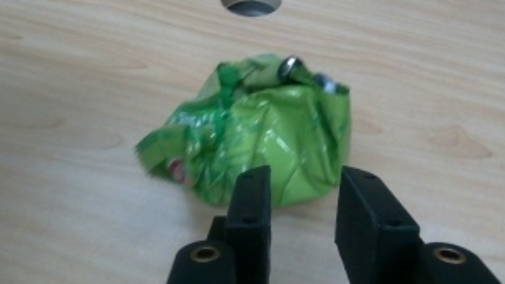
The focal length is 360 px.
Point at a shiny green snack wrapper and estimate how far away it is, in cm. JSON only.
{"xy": [265, 117], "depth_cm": 16.4}
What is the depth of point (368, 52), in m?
0.269
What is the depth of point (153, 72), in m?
0.248
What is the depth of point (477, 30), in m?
0.289
